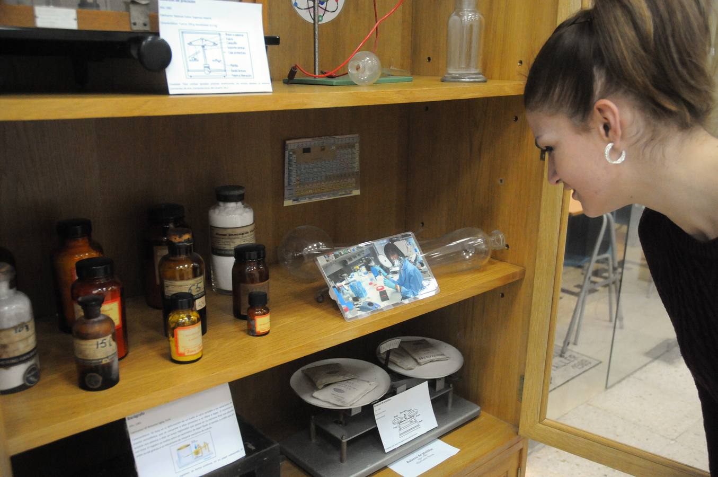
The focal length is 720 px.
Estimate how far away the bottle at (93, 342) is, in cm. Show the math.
Opposite edges: (90, 294), (101, 390)
True span ≈ 11.8 cm
Span in pixels = √((101 − 90)² + (390 − 294)²) = 97 px
Depth = focal length × true span / span in pixels = 720 × 11.8 / 97 = 87.6 cm
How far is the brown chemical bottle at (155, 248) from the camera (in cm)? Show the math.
Opposite edges: (161, 203), (161, 308)
True span ≈ 16.7 cm
Span in pixels = 308 − 203 = 105 px
Depth = focal length × true span / span in pixels = 720 × 16.7 / 105 = 114.5 cm
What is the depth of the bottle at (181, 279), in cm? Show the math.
Opposite edges: (168, 240), (203, 334)
True span ≈ 14.4 cm
Span in pixels = √((203 − 168)² + (334 − 240)²) = 100 px
Depth = focal length × true span / span in pixels = 720 × 14.4 / 100 = 103.7 cm
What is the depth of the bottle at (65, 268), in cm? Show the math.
Opposite edges: (80, 217), (69, 331)
True span ≈ 16.5 cm
Span in pixels = √((80 − 69)² + (331 − 217)²) = 115 px
Depth = focal length × true span / span in pixels = 720 × 16.5 / 115 = 103.3 cm
